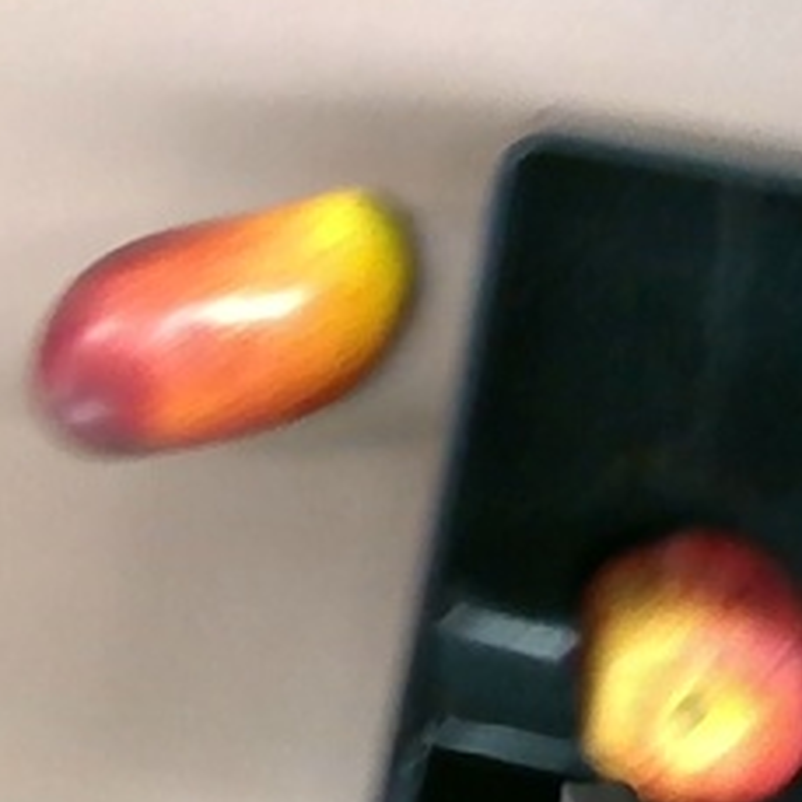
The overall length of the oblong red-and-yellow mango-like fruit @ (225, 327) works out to 0.115 m.
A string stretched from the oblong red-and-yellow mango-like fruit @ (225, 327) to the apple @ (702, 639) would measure 0.159 m.
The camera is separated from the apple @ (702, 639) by 0.377 m.
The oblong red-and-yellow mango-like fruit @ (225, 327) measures 0.063 m across.
